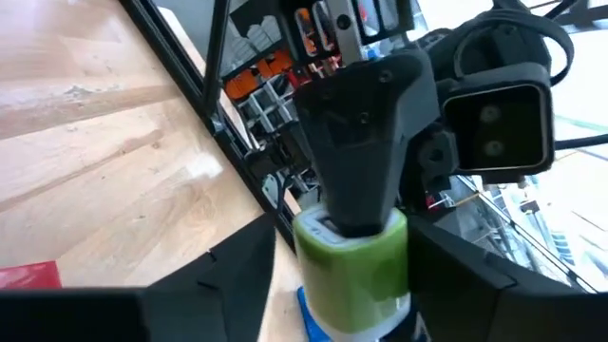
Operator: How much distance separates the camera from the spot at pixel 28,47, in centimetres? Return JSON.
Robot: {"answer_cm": 29}
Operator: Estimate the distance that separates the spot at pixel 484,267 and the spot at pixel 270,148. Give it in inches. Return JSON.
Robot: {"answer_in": 20}
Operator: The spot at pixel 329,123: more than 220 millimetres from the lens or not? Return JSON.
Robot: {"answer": false}
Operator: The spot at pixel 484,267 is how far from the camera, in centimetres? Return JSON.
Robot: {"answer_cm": 7}
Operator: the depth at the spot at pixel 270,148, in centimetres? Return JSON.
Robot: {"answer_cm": 55}
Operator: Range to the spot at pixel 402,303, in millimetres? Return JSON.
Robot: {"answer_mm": 94}
